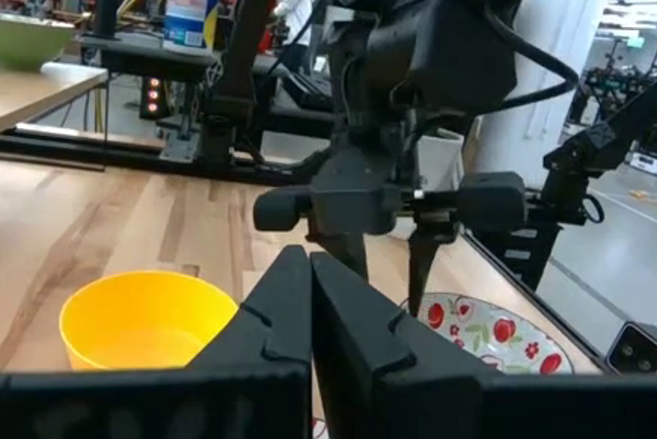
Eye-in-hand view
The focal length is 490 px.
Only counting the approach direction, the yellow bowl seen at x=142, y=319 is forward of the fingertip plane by 24.6 cm.
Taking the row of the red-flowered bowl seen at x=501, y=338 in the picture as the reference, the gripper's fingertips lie above it.
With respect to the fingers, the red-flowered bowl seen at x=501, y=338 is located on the right.
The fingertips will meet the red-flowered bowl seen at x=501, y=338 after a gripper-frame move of 17.2 cm right, 18.9 cm down and 22.3 cm forward.
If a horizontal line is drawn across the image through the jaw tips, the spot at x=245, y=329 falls below it.
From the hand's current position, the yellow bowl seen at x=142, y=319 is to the left.
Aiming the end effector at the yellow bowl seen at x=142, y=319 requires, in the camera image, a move down.
